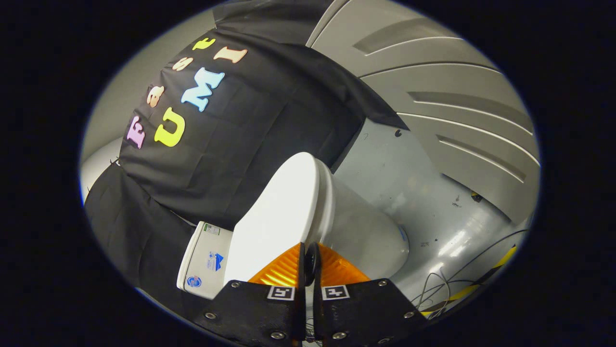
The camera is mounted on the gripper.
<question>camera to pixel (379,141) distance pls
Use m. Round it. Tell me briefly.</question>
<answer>Close to 0.78 meters.</answer>
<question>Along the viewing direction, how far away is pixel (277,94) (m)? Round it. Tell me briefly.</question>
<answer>Somewhere near 0.92 meters.</answer>
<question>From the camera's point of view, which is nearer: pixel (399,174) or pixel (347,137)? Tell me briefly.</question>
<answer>Pretty sure it's pixel (399,174).</answer>
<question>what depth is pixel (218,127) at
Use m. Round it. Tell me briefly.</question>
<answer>The depth is 0.93 meters.</answer>
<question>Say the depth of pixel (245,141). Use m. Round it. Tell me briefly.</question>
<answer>Around 1.00 meters.</answer>
